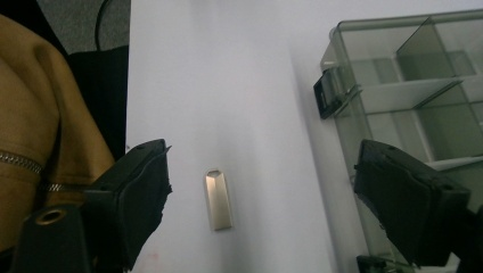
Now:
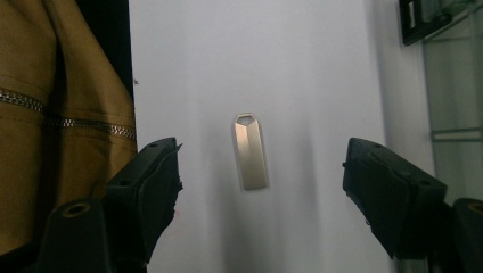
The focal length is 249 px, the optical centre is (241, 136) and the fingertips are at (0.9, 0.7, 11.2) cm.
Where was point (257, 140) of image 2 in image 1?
[223, 189]
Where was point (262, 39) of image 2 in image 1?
[226, 115]
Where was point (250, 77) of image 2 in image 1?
[217, 142]
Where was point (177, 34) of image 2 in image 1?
[162, 113]
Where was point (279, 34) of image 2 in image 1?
[238, 112]
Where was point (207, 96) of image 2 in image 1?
[184, 156]
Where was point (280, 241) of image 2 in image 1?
out of view
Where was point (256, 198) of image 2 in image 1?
[224, 238]
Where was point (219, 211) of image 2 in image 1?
[192, 251]
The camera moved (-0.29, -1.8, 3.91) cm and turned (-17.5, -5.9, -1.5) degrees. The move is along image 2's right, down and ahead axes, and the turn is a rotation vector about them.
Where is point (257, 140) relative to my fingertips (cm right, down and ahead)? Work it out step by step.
In image 1: (223, 189)
Lens distortion: small
Without the rotation = (223, 189) rotated by (17.5, 5.9, 1.5) degrees = (249, 112)
Disparity in y = 112 − 140 = -28 px
Pixels from centre = 112 − 136 = -24 px
Depth = (focal length × move down − pixels from centre × move ahead) ÷ disparity = (249 × (-1.8) − (-24) × 3.91) ÷ (-28) = (-448.2 − (-93.84)) ÷ (-28) = -354.36 ÷ (-28) = 12.7 cm
Right of the camera = (x − centre x) × depth ÷ focal length = (257 − 241) × 12.7 ÷ 249 = 0.8 cm
Down from the camera = (y − centre y) × depth ÷ focal length = (140 − 136) × 12.7 ÷ 249 = 0.2 cm
From the fingertips = (right, down, depth) − fingertips = (0.8, 0.2, 12.7) − (0.9, 0.7, 11.2) = (-0.1, -0.5, 1.5) cm
If I closed now, would that point be between the fingertips? maybe
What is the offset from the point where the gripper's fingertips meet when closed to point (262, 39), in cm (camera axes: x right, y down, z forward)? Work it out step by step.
In image 1: (226, 115)
Lens distortion: small, but the parallax is too slight for a reliable depth
Depth ≈ 13.0 cm
Right of the camera = (x − centre x) × depth ÷ focal length = (262 − 241) × 13.0 ÷ 249 = 1.1 cm
Down from the camera = (y − centre y) × depth ÷ focal length = (39 − 136) × 13.0 ÷ 249 = -5.1 cm
From the fingertips = (right, down, depth) − fingertips = (1.1, -5.1, 13.0) − (0.9, 0.7, 11.2) = (0.2, -5.8, 1.8) cm
If I closed now, would that point be between the fingertips? no
